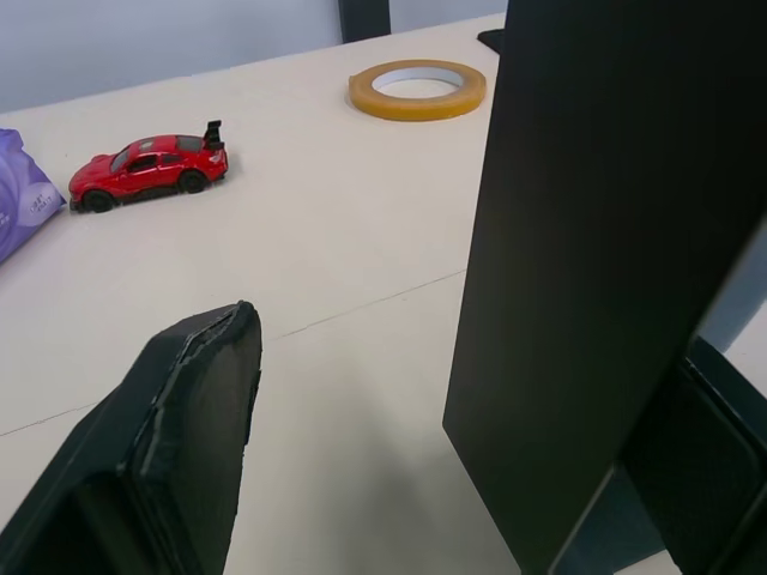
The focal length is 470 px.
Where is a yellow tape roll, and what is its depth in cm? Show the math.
Location: (366, 84)
Opposite edges: (349, 90), (485, 90)
Size in the image = 485 - 349 = 136 px
Physical size ≈ 11.1 cm
Depth = focal length × physical size / size in the image = 470 × 11.1 / 136 = 38.4 cm
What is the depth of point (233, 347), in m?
0.076
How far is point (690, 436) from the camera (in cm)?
6.6
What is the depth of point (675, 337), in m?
0.065
